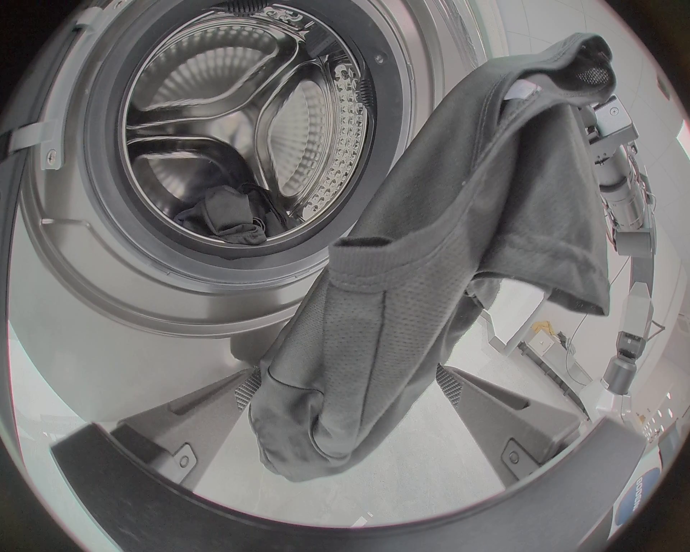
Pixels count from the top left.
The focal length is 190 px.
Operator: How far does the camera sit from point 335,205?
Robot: 28.6 cm
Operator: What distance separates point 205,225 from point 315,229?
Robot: 15.8 cm
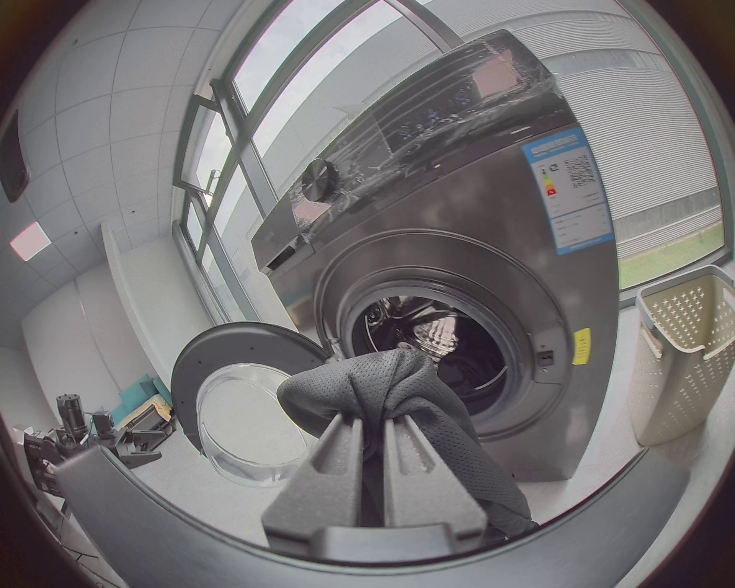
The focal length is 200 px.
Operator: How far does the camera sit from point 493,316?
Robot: 21.9 cm
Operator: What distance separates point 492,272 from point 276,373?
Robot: 42.3 cm
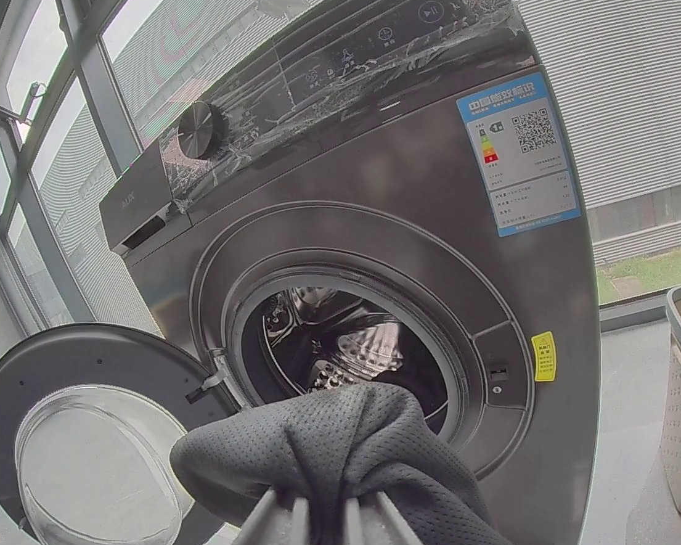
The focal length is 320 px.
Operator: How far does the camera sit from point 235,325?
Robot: 40.8 cm
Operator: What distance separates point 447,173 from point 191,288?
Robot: 35.2 cm
